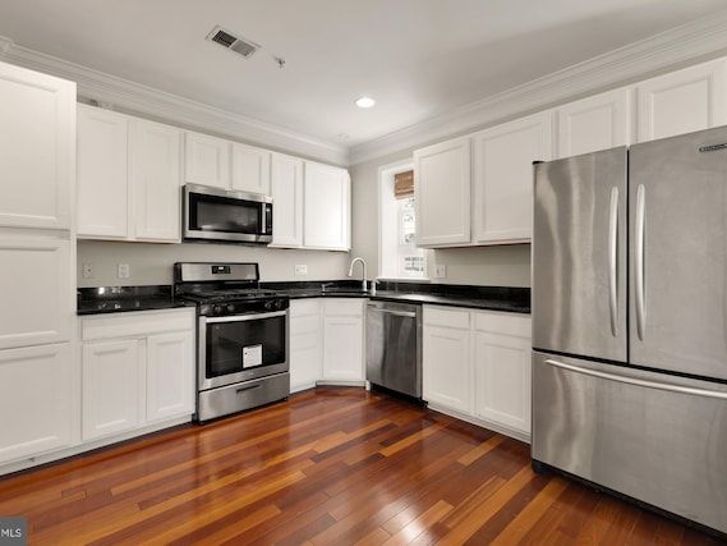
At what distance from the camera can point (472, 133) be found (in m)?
3.33

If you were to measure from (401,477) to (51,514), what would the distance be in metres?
1.78

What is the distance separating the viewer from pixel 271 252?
13.1ft

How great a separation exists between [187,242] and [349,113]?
193 centimetres

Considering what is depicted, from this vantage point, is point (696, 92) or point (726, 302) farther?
point (696, 92)

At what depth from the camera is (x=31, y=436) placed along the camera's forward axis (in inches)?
82.5

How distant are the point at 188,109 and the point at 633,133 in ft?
11.3

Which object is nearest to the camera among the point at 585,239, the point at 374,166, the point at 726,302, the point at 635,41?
the point at 726,302

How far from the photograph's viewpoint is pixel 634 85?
238 cm

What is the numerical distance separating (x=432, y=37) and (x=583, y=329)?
2.01m

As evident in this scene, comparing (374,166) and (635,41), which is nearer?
(635,41)

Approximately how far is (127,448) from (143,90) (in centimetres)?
276

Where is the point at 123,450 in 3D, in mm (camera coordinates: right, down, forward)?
(-1581, 1166, 2395)

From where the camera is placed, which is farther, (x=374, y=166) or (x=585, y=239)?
(x=374, y=166)

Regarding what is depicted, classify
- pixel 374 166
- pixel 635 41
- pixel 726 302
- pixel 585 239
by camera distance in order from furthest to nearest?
pixel 374 166, pixel 635 41, pixel 585 239, pixel 726 302

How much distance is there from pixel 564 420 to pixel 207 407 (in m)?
2.42

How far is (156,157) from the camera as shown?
293 cm

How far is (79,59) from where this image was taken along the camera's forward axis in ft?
8.49

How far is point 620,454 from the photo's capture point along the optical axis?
196cm

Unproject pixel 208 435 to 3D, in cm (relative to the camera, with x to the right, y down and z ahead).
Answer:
(-111, 116, 264)

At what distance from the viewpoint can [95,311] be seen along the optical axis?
231 centimetres

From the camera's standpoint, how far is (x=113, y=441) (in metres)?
2.47

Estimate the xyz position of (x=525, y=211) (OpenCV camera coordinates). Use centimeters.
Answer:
(119, -45, 281)
